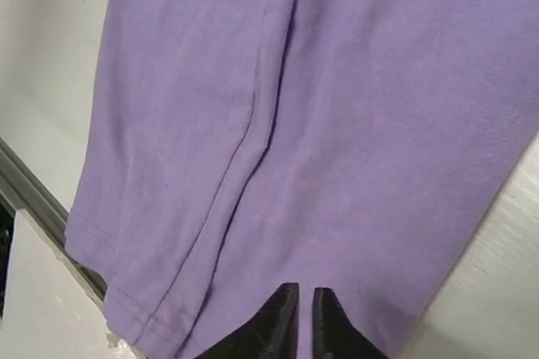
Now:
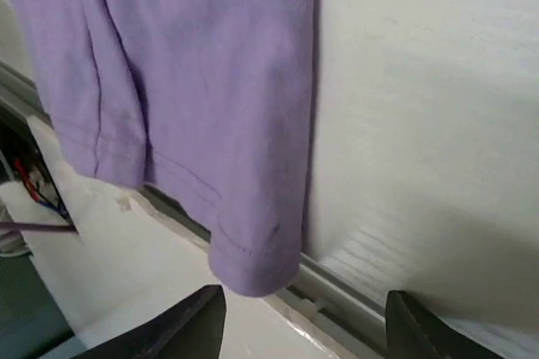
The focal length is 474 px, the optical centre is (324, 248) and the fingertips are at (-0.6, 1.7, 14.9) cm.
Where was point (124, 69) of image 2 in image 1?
[205, 281]
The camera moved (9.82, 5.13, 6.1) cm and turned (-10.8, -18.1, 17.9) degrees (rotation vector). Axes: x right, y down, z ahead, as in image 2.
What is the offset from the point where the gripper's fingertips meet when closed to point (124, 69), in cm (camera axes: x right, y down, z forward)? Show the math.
Match in image 1: (205, 281)
Lens distortion: small
Corrected for the turn = (205, 281) rotated by (10.8, 18.1, -17.9) degrees = (357, 203)
Parallax in x = 357 − 124 = 233 px
Pixels from centre = 357 − 324 = 33 px
Depth = (focal length × move right − pixels from centre × move ahead) ÷ parallax = (474 × 9.82 − 33 × 6.1) ÷ 233 = (4654.68 − 201.3) ÷ 233 = 4453.38 ÷ 233 = 19.1 cm
Right of the camera = (x − centre x) × depth ÷ focal length = (124 − 324) × 19.1 ÷ 474 = -8.1 cm
Down from the camera = (y − centre y) × depth ÷ focal length = (69 − 248) × 19.1 ÷ 474 = -7.2 cm
Offset = (right, down, depth) − fingertips = (-8.1, -7.2, 19.1) − (-0.6, 1.7, 14.9) = (-7.5, -8.9, 4.2) cm
Between the fingers? no
